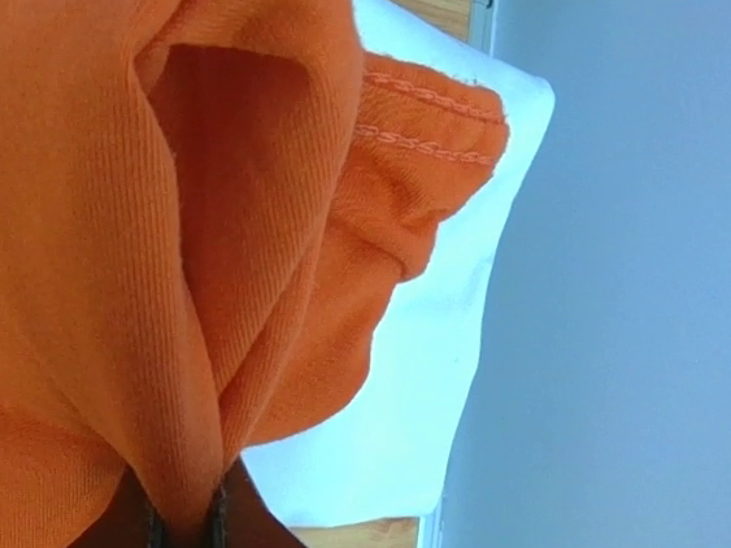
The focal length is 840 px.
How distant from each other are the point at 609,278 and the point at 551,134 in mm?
82

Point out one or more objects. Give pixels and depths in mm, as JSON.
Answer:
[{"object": "white t-shirt", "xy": [430, 368], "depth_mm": 375}]

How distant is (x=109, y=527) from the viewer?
0.094 metres

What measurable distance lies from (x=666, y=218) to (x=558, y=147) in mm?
69

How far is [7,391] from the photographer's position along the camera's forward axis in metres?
0.144

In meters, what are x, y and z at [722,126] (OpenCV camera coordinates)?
(0.147, -0.061, 0.396)

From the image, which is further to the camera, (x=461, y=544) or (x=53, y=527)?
(x=461, y=544)

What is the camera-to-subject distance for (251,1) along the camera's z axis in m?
0.109

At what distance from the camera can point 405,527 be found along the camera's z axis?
0.405m

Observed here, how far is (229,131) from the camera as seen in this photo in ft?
0.391

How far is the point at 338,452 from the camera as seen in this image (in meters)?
0.346

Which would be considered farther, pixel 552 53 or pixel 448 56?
pixel 552 53

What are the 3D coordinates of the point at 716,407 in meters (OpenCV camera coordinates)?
(0.145, 0.057, 0.384)

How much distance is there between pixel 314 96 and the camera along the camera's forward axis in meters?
0.118

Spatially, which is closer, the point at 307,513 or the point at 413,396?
the point at 307,513

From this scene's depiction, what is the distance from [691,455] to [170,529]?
1.106 feet

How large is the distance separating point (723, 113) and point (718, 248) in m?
0.058

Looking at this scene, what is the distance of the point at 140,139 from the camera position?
0.318 ft
